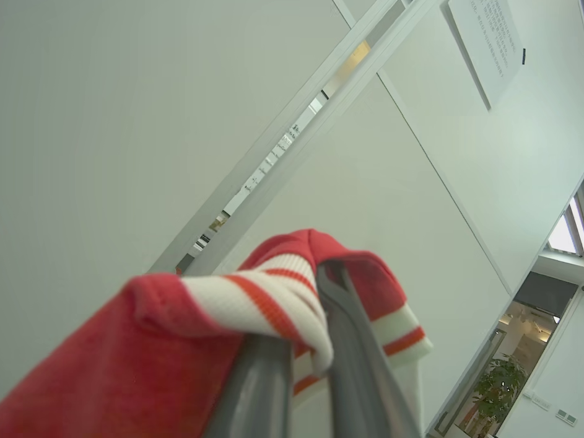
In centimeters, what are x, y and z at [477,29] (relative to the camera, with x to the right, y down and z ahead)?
(42.9, -43.8, 67.1)

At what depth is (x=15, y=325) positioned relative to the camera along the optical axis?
16.70 inches

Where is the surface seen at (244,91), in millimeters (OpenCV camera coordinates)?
(-76, -204, 486)

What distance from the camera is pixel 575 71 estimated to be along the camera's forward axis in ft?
2.982

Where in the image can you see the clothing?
[109, 374]

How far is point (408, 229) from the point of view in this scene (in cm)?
73.1

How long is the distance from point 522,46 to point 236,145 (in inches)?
32.12

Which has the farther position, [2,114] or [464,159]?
[464,159]

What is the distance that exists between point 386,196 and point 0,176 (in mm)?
649

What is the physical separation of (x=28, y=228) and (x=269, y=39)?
0.445 meters

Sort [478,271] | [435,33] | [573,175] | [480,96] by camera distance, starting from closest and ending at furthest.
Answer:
[435,33]
[480,96]
[478,271]
[573,175]

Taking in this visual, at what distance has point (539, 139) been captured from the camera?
894mm

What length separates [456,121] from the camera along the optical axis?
28.07 inches

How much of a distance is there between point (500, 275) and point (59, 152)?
1181mm

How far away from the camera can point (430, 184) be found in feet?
2.387

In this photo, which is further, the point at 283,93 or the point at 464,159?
the point at 464,159

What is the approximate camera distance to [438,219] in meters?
0.772

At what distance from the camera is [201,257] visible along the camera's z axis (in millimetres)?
526
